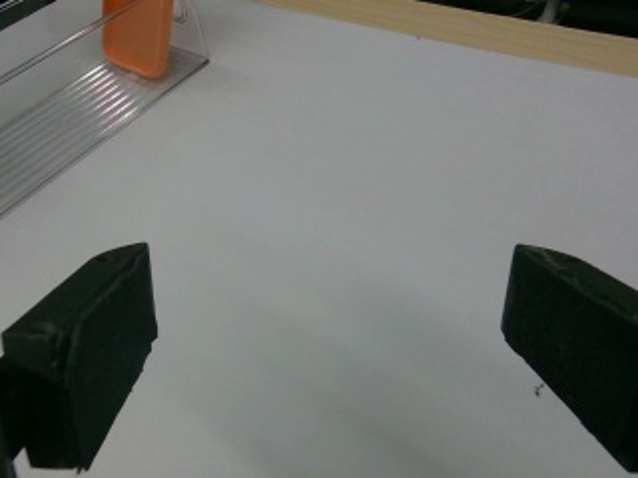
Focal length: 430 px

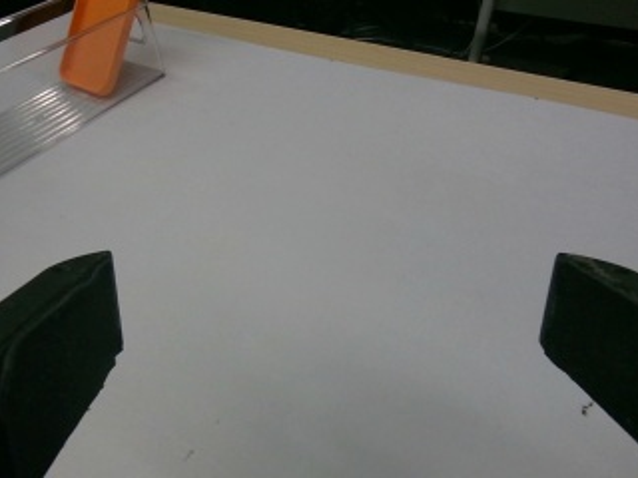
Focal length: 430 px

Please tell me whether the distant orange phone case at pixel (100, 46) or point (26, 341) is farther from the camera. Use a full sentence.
Checking the distant orange phone case at pixel (100, 46) against point (26, 341), the farther from the camera turns out to be the distant orange phone case at pixel (100, 46).
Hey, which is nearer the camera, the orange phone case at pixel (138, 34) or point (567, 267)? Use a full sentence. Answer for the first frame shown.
Measured from the camera, the closer of the orange phone case at pixel (138, 34) and point (567, 267) is point (567, 267).
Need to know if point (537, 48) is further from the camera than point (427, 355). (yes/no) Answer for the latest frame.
Yes
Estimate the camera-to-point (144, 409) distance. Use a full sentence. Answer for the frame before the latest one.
The distance from the camera to point (144, 409) is 19.3 cm.
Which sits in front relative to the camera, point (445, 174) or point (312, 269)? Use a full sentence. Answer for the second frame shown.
From the camera's viewpoint, the closer of point (445, 174) and point (312, 269) is point (312, 269).
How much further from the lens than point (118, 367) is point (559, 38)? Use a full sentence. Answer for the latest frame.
Seen from the camera, point (559, 38) lies further off than point (118, 367) by about 164.5 cm.
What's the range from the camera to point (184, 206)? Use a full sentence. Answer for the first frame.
The estimated depth of point (184, 206) from the camera is 26.7 cm.
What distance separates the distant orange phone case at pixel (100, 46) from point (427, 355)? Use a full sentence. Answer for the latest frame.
Measured point to point, the distant orange phone case at pixel (100, 46) and point (427, 355) are 39.5 cm apart.
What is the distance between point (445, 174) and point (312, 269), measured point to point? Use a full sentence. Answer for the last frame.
The distance of point (445, 174) from point (312, 269) is about 13.5 cm.
